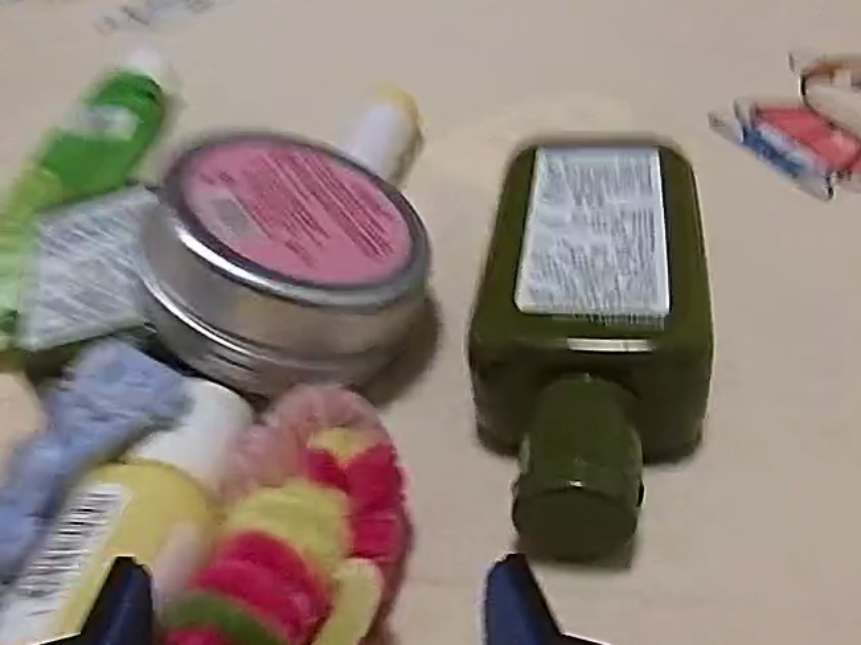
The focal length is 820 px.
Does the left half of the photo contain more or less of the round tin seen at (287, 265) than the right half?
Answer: more
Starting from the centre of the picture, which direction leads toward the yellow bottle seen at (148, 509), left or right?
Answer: left
